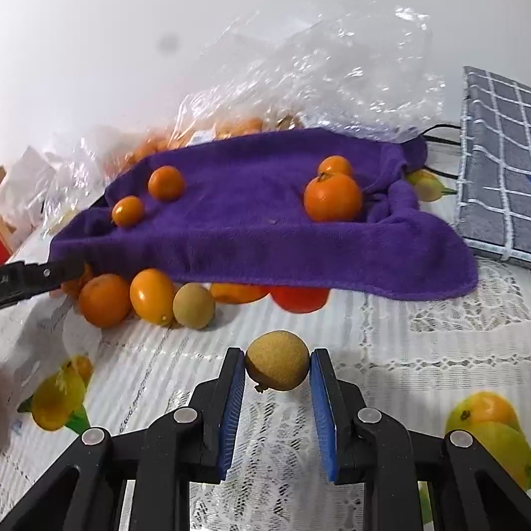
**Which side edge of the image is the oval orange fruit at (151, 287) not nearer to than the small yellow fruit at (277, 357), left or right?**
Right

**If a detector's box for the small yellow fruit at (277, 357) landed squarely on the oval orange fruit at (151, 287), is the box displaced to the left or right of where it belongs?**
Left

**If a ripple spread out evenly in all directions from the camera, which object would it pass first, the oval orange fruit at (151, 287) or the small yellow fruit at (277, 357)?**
The small yellow fruit

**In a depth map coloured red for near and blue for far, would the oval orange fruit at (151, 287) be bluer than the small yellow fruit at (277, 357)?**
Yes

